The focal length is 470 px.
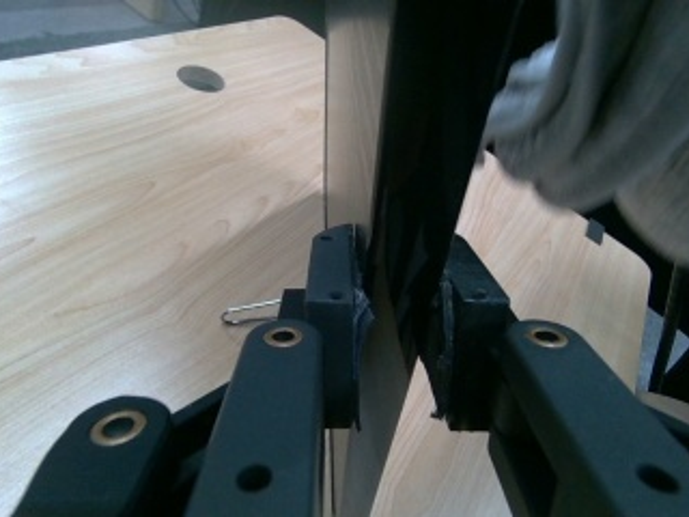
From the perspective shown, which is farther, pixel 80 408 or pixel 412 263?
pixel 80 408

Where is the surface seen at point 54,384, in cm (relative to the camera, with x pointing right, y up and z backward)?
(-15.4, -6.7, -24.5)

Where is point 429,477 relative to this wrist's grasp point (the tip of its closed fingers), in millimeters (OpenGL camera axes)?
(44, -134, -178)

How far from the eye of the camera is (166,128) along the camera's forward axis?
0.41m

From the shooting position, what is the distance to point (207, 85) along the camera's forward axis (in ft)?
1.59

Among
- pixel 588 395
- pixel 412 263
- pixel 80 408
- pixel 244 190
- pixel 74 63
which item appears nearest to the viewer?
pixel 588 395

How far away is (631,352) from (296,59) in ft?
1.64

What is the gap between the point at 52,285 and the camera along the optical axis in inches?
11.05

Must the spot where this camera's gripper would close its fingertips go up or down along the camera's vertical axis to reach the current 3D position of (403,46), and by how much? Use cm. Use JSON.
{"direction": "up", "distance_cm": 3.0}

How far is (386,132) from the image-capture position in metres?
0.07

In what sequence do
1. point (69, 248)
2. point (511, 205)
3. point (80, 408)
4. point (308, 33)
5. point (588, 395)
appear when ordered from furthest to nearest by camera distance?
1. point (308, 33)
2. point (511, 205)
3. point (69, 248)
4. point (80, 408)
5. point (588, 395)

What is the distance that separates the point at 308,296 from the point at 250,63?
53.0 cm

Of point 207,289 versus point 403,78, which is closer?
point 403,78

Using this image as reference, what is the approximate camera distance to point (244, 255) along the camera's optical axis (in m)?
0.35

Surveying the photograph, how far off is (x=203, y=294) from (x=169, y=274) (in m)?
0.03

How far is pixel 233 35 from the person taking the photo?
0.58 metres

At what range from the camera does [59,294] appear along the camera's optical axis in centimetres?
27.9

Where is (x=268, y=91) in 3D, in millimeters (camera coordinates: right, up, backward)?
(-85, 186, -519)

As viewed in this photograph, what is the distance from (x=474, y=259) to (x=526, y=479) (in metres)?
0.04

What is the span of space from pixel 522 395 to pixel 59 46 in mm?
1869

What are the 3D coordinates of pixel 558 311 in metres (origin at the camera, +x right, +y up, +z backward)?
(0.203, -0.050, -0.446)

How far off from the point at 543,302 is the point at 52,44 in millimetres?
1728

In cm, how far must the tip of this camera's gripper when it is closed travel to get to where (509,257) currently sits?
39.5

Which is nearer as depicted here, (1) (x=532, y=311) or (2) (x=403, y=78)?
(2) (x=403, y=78)

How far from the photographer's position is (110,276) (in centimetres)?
29.9

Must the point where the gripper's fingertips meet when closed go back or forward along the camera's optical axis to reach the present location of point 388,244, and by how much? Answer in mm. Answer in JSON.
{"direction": "back", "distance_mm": 30}

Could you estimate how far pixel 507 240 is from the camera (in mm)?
494
